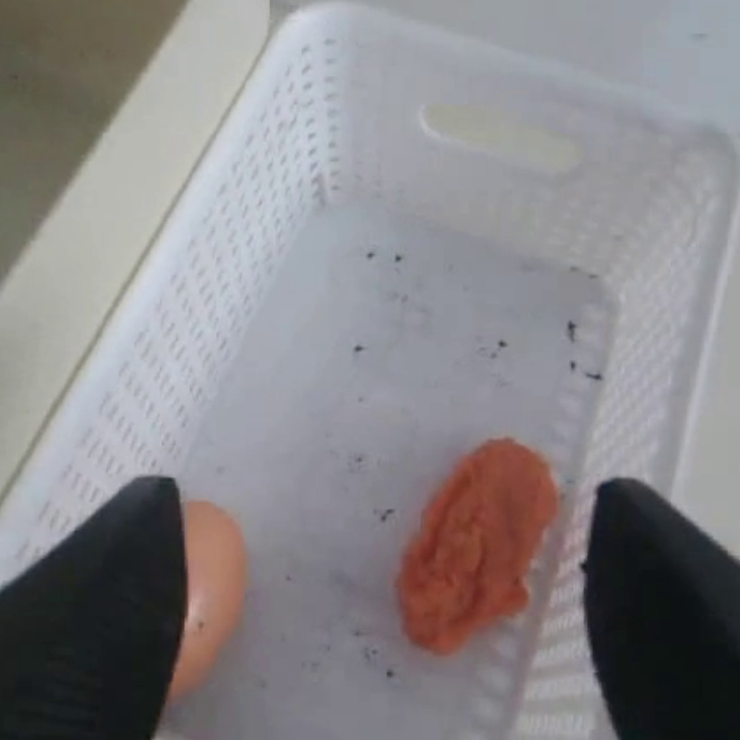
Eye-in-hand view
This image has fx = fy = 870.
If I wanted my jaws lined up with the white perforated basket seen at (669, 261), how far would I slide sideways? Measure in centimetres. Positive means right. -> +9.2
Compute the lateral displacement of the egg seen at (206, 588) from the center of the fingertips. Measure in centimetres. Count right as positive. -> -4.8
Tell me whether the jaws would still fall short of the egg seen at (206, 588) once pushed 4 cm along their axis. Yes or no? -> Yes
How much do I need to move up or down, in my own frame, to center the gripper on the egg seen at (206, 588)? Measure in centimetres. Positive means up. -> -8.3
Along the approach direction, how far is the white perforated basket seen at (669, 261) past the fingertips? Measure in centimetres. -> 16.5
